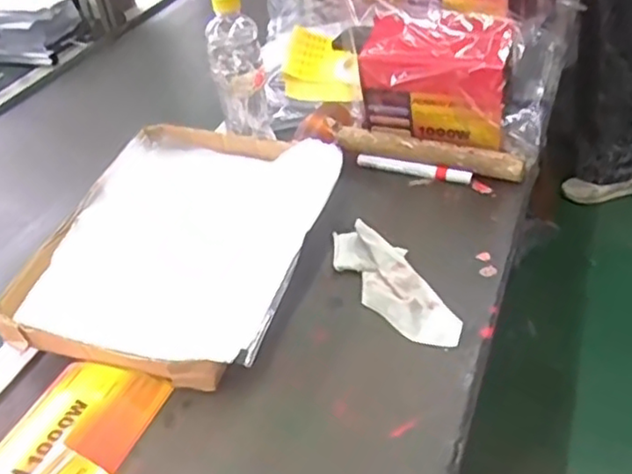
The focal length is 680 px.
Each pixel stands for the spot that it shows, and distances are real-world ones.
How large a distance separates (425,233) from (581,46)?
1007 millimetres

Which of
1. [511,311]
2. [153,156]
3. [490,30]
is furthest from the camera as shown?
[511,311]

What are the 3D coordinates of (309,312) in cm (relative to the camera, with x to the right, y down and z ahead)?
(-0.6, 7.0, 62.6)

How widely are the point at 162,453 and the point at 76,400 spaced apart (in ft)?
0.29

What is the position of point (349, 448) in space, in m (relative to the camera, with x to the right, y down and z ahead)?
(0.026, 0.163, 0.526)

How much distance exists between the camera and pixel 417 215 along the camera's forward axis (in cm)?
72.3

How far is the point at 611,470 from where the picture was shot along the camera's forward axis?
4.612 ft

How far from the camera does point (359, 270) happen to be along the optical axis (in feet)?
2.18

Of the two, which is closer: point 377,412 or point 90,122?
point 377,412

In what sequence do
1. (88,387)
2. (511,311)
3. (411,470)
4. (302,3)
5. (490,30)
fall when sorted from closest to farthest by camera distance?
(411,470) → (88,387) → (490,30) → (302,3) → (511,311)

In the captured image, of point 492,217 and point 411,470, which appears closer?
point 411,470

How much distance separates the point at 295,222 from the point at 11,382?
295mm

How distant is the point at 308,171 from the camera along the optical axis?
0.70 m

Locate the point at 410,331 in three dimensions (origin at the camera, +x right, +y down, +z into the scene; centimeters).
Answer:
(8.4, 8.4, 60.2)

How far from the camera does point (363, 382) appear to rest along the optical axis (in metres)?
0.57

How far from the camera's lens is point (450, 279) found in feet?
2.12

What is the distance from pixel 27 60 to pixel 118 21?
0.552 feet

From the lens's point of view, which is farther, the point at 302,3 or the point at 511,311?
the point at 511,311

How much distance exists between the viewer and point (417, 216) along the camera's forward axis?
72.2cm

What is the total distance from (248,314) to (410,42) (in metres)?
0.35

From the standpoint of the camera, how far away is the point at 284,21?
1042 millimetres

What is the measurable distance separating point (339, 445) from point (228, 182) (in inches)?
12.97

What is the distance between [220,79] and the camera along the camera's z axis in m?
0.76
